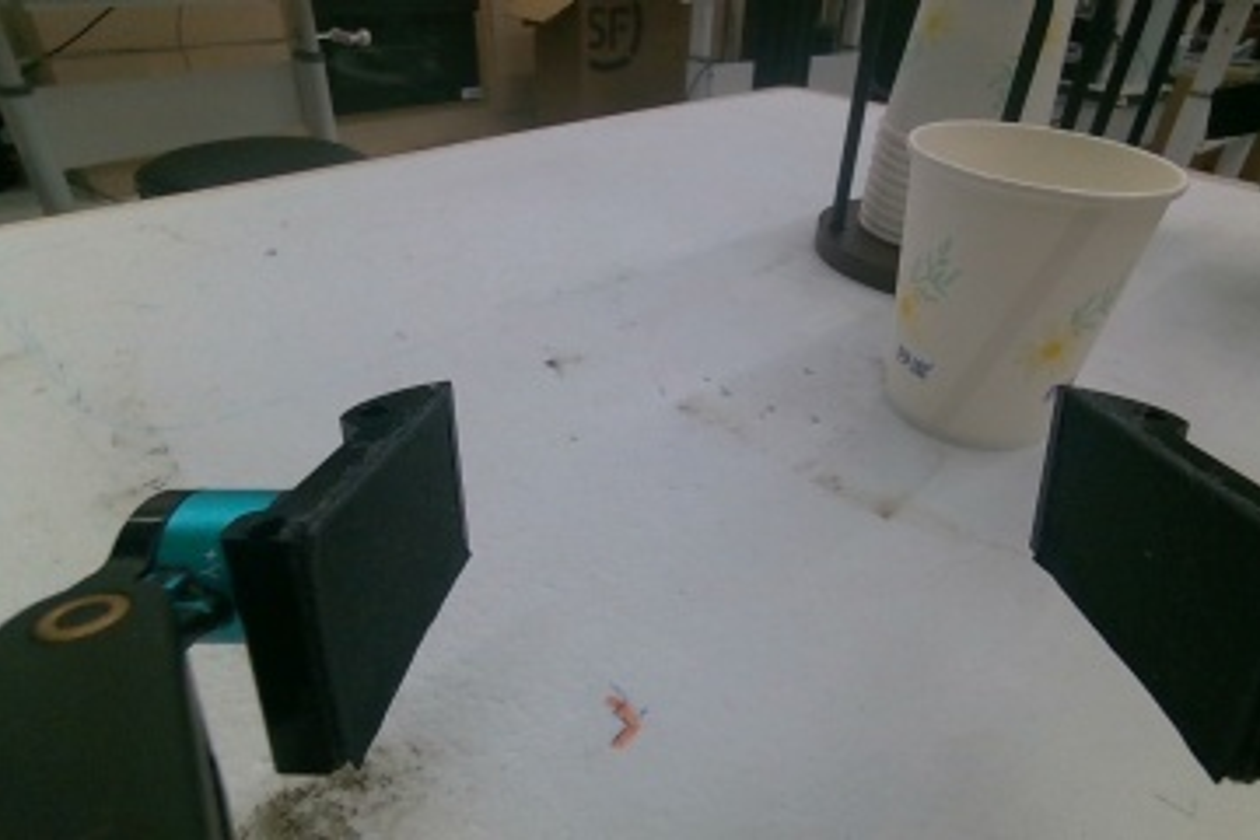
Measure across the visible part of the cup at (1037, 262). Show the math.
Real span ≈ 10.0 cm
Edges: (1018, 444), (1051, 131)
Span in pixels = √((1051 - 1018)² + (444 - 131)²) = 315 px
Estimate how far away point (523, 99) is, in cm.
254.0
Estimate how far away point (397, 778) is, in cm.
12.9
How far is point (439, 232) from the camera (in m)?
0.351
